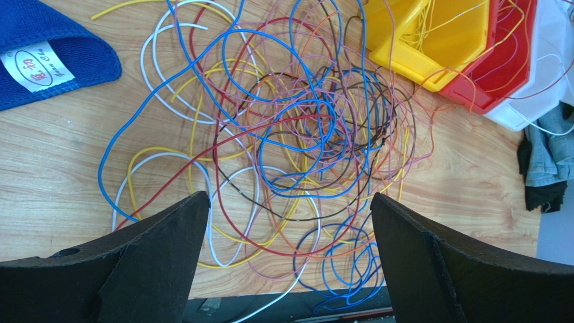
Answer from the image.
Q: Straight-line distance, the surface at x=215, y=45 to the surface at x=225, y=53? Reply in plain English.
A: They're about 0.010 metres apart.
Q: Straight-line distance, the surface at x=170, y=222 to the surface at x=53, y=27? Reply in plain English.
A: They're about 0.149 metres apart.
Q: Straight-line distance, the surface at x=221, y=113 to the surface at x=522, y=18? Reply in plain English.
A: They're about 0.417 metres apart.
Q: Depth-wise, the surface at x=522, y=18 or the surface at x=225, y=53: which comes first? Reply in plain English.
A: The surface at x=225, y=53 is nearer.
Q: From the camera's point of view, is the surface at x=17, y=181 more than 0.09 metres away?
A: yes
Q: Along the viewing direction, how far away is the surface at x=53, y=27? Reply in plain English.
A: I'd say 0.165 metres.
Q: Check whether the distance from the camera to the surface at x=170, y=222 exceeds 0.21 metres.
A: no
